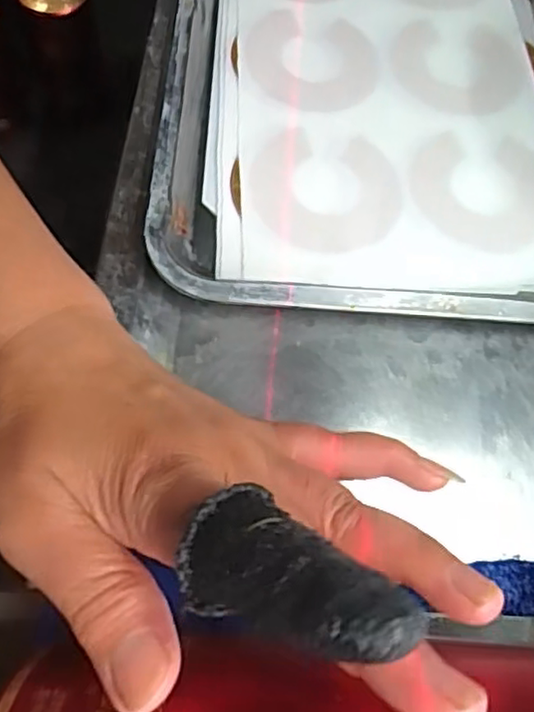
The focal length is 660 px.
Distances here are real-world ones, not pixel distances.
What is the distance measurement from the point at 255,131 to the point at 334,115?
51mm

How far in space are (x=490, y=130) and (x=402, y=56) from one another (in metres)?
0.08

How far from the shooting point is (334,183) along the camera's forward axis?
35.6cm

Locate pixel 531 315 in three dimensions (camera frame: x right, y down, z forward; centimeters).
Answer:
(13.5, -2.1, 32.8)

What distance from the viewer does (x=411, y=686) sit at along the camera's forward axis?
156 mm

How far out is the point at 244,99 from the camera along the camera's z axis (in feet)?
1.24

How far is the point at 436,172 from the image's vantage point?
36.6 centimetres

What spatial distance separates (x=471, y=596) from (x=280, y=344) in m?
0.17

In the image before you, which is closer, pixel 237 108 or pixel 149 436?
pixel 149 436

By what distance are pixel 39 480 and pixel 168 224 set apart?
0.17 metres

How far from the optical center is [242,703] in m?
0.19

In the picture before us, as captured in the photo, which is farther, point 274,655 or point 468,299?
point 468,299

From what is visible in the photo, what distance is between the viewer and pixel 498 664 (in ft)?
0.62

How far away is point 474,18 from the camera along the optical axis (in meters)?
0.41

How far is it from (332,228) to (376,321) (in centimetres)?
5.4

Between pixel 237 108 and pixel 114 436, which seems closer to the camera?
pixel 114 436

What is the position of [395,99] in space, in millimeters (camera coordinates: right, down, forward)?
(80, -160, 386)

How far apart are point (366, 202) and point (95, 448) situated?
21.9 centimetres

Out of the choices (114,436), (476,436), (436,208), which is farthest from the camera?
(436,208)

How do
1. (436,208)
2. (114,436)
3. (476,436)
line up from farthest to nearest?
(436,208), (476,436), (114,436)

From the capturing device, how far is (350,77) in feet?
1.28

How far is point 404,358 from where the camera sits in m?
0.33

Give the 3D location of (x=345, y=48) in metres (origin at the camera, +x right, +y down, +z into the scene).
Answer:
(0.050, -0.197, 0.396)
